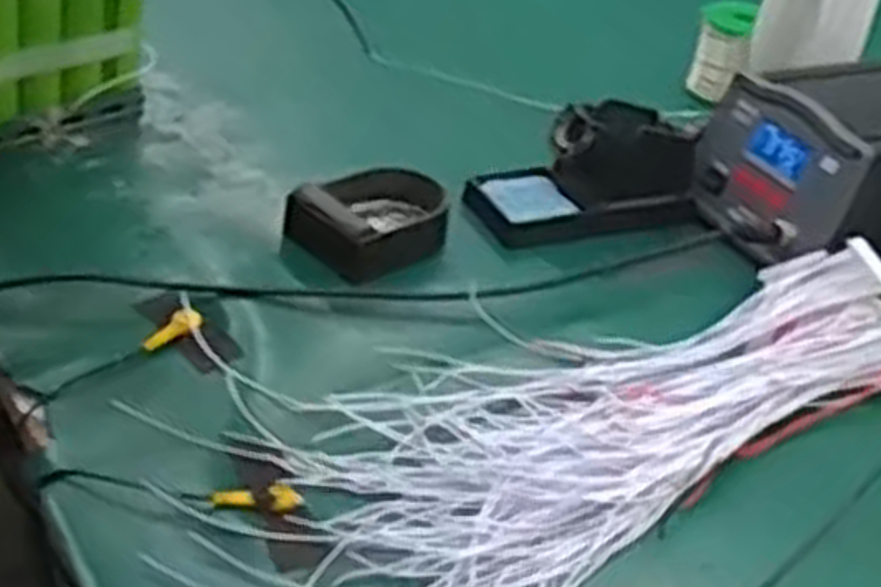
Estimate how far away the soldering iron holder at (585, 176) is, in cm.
88.2
